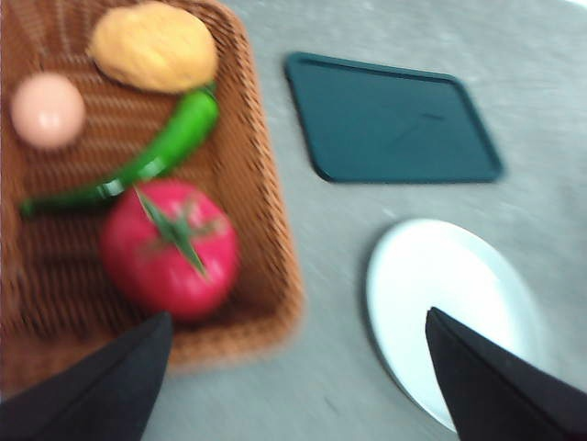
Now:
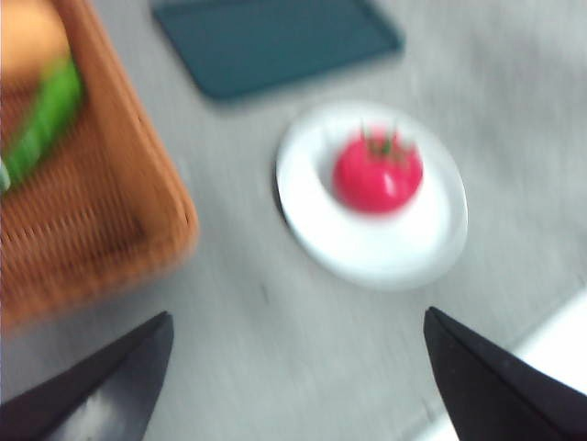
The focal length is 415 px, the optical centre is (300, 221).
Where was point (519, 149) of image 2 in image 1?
out of view
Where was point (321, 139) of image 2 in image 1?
[413, 249]
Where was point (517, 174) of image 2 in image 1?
out of view
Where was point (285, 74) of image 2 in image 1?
[392, 175]
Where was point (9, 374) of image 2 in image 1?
hidden
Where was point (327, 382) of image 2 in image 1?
out of view
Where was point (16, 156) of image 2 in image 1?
[138, 178]
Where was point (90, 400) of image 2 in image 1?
on the gripper
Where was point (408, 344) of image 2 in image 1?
out of view
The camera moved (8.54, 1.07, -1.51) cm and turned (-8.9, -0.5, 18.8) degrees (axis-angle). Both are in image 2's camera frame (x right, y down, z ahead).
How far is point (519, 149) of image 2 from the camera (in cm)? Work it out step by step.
In image 1: out of view, so can't triangulate
Estimated depth ~ 48.0 cm
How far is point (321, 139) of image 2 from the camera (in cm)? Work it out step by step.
In image 1: (413, 249)
Lens distortion: small
With the camera's turn undone = (413, 249) rotated by (8.9, 0.5, -18.8) degrees = (410, 147)
Parallax in x = 410 - 321 = 89 px
Pixels from centre = 410 - 300 = 110 px
Depth = (focal length * move right - pixels from centre * move ahead) / parallax = (415 * 8.54 - 110 * (-1.51)) / 89 = (3544.1 - (-166.1)) / 89 = 3710.2 / 89 = 41.7 cm
